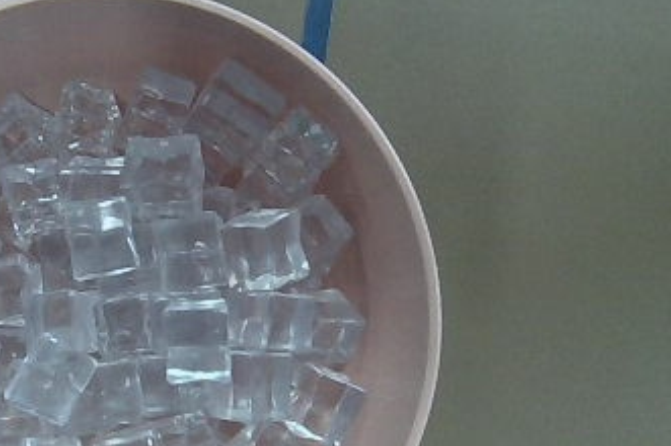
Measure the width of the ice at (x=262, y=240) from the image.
approx. 24 millimeters
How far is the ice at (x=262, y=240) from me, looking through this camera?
approx. 312 millimeters
